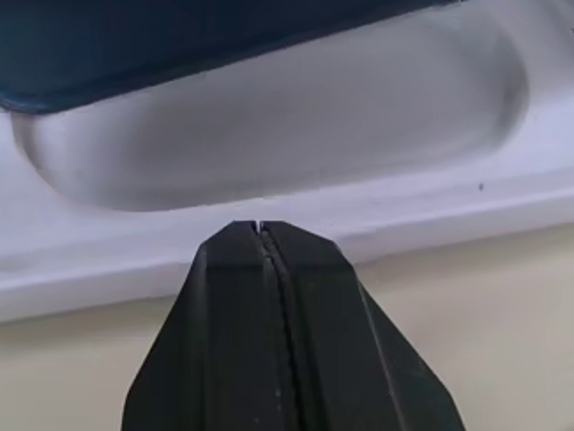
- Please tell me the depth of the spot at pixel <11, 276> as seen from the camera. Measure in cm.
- Somewhere near 13.6 cm.
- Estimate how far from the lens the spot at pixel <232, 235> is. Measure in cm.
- Around 8.9 cm.
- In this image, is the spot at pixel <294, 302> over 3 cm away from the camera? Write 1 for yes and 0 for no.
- 1
